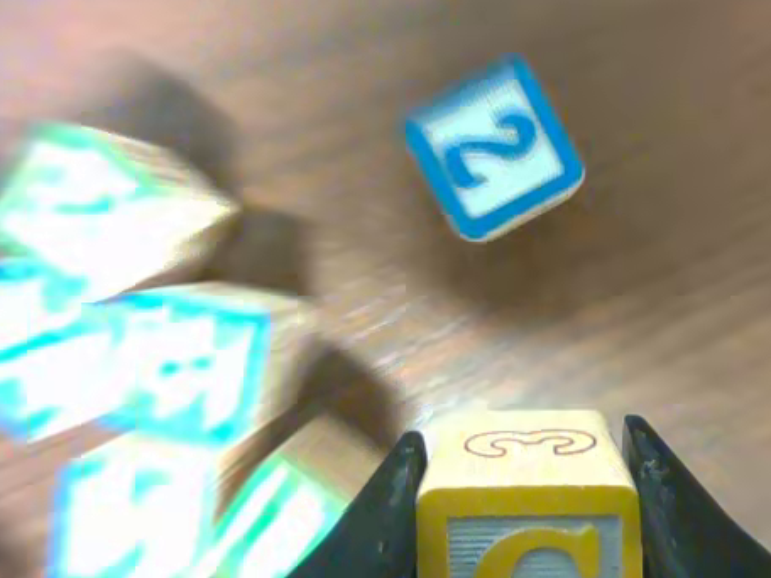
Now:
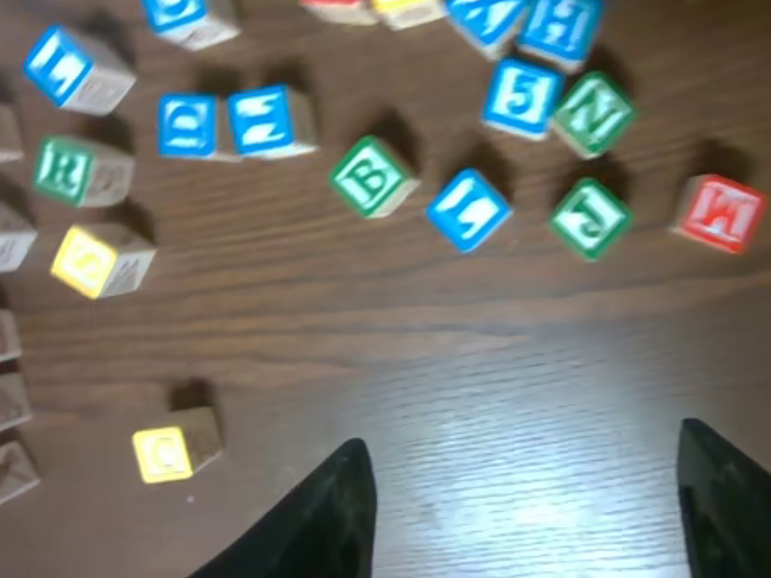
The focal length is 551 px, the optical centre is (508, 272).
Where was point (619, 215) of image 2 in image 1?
out of view
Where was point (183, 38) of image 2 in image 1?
out of view
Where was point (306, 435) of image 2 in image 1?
out of view
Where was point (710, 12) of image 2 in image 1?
[514, 262]
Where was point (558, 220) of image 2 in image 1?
out of view
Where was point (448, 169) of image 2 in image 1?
out of view
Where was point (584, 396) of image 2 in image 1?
out of view
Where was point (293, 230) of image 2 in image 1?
out of view
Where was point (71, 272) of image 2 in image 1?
out of view
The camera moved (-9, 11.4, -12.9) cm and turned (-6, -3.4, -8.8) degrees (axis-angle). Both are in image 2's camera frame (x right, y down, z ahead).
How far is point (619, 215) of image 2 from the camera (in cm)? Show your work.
Same point in image 1: out of view, so can't triangulate
Depth ≈ 26.3 cm
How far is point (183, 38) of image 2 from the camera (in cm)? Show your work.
Same point in image 1: out of view, so can't triangulate
Depth ≈ 28.4 cm
